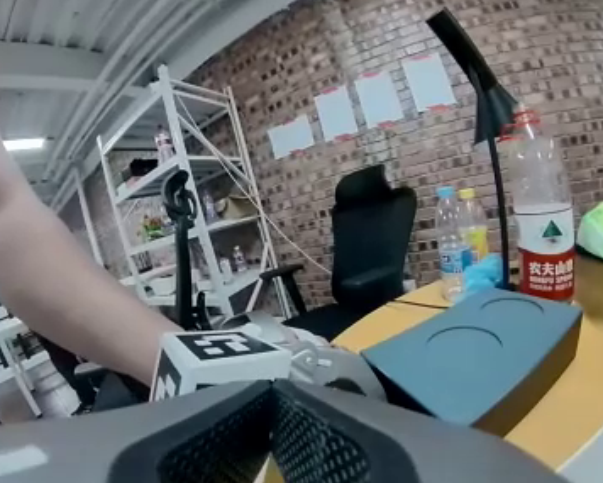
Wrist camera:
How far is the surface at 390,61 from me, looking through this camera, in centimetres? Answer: 122.8 centimetres
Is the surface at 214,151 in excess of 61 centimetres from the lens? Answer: yes
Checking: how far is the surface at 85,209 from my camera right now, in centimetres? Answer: 294.0 centimetres
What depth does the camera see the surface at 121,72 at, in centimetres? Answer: 171.0 centimetres
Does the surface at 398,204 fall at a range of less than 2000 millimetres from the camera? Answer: yes
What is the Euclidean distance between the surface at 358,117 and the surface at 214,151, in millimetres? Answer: 854 millimetres
